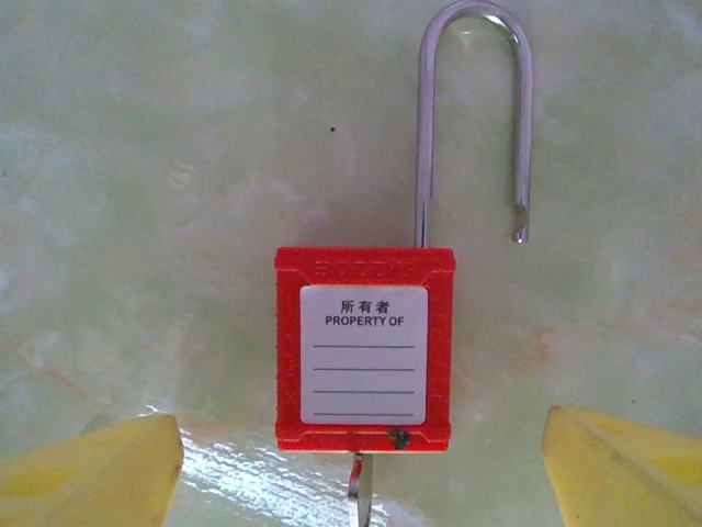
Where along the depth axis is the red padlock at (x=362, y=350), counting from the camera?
From the lens, the red padlock at (x=362, y=350) is about 9 cm away.
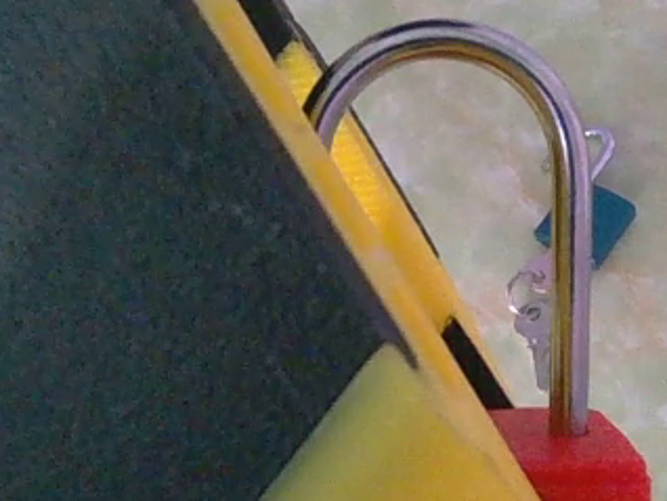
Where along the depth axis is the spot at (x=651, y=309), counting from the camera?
From the lens, the spot at (x=651, y=309) is about 25 cm away.
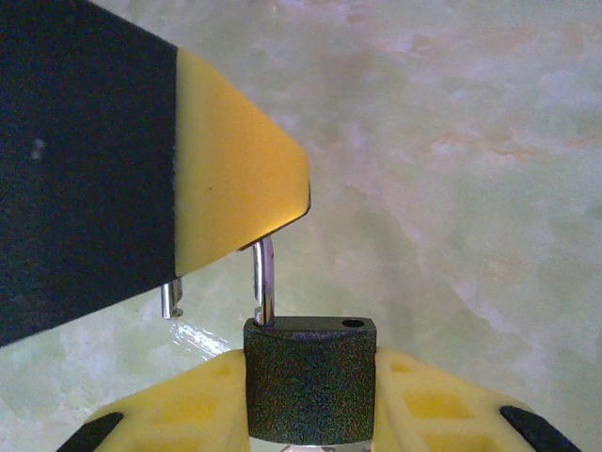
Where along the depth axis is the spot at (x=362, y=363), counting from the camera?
From the lens, the spot at (x=362, y=363) is about 8 cm away.
